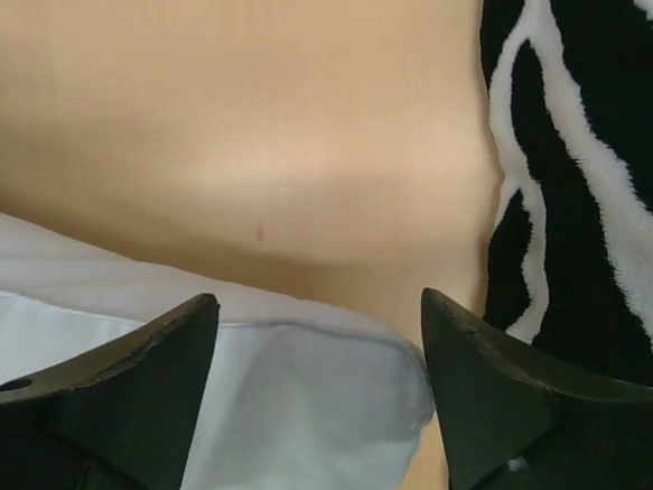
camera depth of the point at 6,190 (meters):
0.32
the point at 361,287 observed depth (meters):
0.29
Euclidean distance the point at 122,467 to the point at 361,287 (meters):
0.22
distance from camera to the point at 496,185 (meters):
0.27
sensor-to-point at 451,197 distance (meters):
0.27
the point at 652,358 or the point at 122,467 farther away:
point at 652,358
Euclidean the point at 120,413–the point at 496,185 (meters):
0.24
